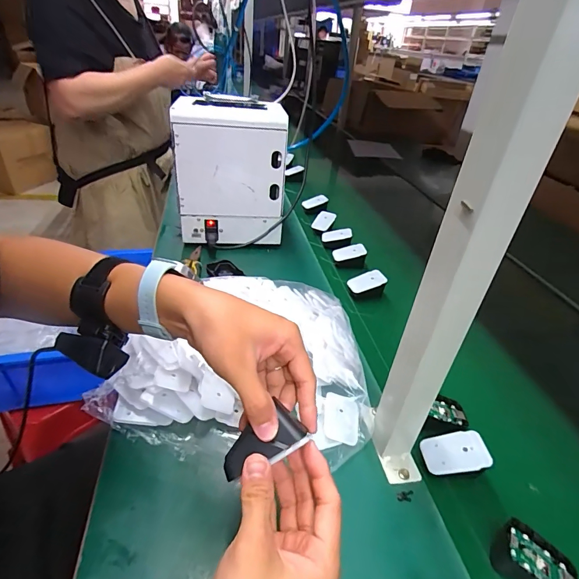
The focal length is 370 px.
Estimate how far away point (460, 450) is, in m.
0.419
